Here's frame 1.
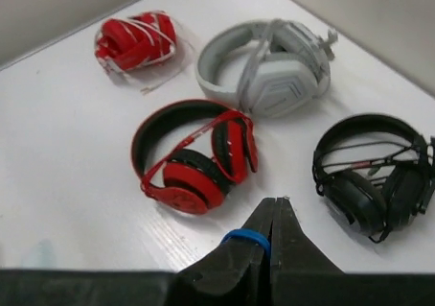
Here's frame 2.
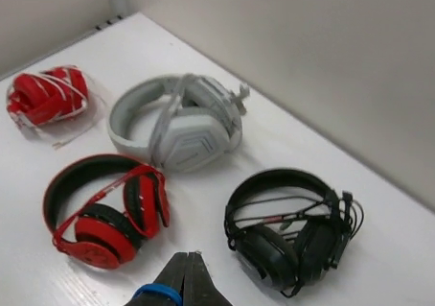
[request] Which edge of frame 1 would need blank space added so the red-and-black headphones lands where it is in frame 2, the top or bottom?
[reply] top
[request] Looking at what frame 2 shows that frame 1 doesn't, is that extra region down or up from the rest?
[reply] up
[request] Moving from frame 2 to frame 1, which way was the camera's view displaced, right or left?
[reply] left
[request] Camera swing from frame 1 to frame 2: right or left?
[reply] right
